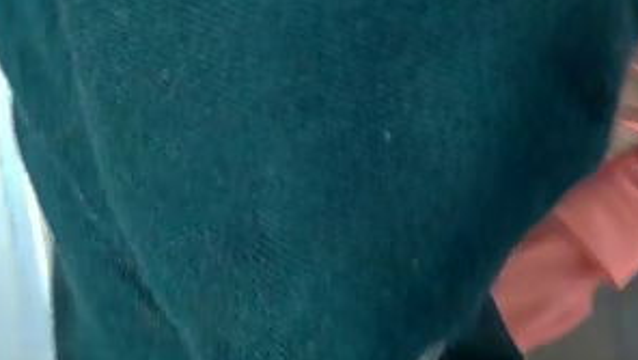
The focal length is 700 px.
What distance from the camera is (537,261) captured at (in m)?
0.196

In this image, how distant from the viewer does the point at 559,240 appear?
0.638 feet

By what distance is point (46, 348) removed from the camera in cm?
23.4

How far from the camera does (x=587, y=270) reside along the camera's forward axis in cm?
20.1

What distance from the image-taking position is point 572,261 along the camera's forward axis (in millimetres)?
199
